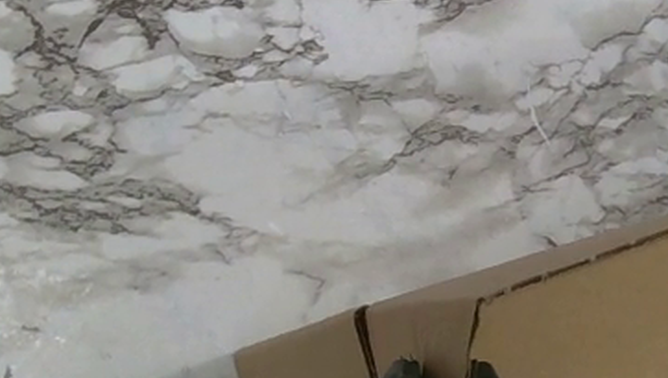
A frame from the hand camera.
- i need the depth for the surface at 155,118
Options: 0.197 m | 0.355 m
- 0.355 m
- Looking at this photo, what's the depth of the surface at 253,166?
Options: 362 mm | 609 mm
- 362 mm
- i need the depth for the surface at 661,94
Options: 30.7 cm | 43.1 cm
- 43.1 cm
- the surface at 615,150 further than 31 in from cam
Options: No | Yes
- No
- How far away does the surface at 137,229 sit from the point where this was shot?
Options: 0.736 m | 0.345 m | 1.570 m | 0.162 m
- 0.345 m
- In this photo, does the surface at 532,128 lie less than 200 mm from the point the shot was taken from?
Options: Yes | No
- No
